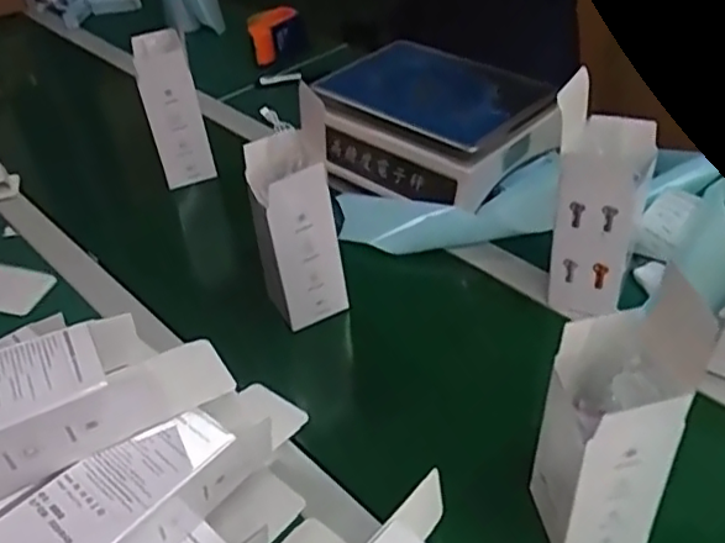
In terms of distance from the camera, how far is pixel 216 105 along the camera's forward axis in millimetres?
1204

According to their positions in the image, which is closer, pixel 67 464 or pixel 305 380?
pixel 67 464

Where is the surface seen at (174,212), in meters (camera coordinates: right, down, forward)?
(-0.295, -0.092, 1.124)

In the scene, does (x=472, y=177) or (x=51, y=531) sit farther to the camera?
(x=472, y=177)

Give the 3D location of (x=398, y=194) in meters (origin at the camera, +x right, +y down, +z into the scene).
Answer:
(0.045, -0.097, 0.895)

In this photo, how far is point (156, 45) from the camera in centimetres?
92.0

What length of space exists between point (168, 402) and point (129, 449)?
0.135 ft

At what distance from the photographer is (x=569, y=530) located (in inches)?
20.78

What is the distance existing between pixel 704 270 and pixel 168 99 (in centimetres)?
65.2

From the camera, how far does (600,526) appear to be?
0.530 metres

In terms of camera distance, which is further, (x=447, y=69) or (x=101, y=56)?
(x=101, y=56)

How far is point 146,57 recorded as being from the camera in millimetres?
904

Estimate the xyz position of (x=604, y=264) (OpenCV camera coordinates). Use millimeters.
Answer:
(239, -7, 708)

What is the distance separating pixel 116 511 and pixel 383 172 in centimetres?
56.0

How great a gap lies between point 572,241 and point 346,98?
33.9cm

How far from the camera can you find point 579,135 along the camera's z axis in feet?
2.105

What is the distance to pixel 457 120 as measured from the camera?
2.862 feet

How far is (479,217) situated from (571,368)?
38.0cm

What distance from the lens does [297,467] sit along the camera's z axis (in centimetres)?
71.0

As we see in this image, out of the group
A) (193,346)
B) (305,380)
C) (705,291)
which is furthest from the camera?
(305,380)

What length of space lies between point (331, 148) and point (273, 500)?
0.487 meters

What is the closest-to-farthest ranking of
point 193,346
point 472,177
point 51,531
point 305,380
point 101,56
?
point 51,531 → point 193,346 → point 472,177 → point 305,380 → point 101,56

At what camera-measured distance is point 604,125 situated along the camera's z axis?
2.222 feet
